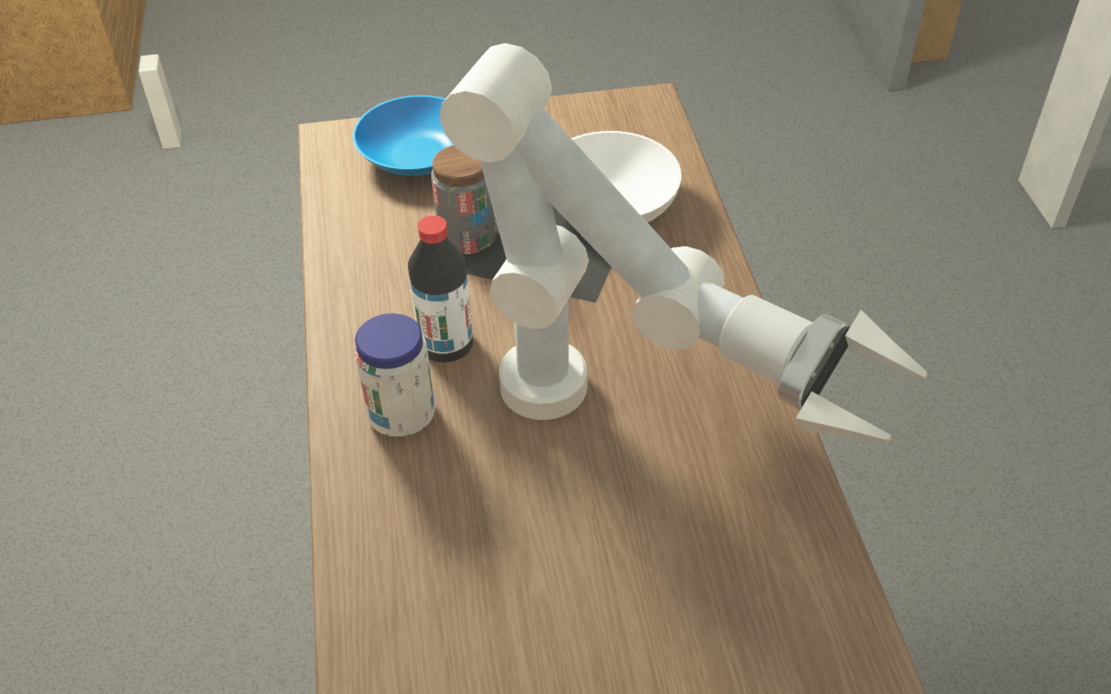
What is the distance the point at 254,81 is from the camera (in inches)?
129.21

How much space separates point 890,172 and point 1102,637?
1.306 meters

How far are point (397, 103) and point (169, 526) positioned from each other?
1.063m

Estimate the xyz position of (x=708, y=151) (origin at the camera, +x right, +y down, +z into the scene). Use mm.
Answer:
(392, -501, 3034)

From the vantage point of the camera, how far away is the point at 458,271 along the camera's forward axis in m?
1.263

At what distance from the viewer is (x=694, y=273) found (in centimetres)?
120.4

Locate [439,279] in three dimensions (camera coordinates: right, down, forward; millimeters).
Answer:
(-123, -71, 1254)

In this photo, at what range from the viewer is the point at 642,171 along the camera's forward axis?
1551 mm

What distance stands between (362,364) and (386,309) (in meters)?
0.213

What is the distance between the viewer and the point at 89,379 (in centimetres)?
252.6

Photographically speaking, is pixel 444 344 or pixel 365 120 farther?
pixel 365 120

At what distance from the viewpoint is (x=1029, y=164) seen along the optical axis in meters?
2.865

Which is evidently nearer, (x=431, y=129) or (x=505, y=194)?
(x=505, y=194)

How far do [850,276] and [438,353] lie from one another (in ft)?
5.250

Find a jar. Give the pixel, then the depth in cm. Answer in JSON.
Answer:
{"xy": [463, 200], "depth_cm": 139.9}

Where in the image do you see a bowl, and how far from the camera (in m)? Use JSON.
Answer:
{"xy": [402, 134], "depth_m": 1.631}

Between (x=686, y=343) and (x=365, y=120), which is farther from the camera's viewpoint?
(x=365, y=120)

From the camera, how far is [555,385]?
127.2 cm

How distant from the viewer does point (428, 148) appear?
63.46 inches
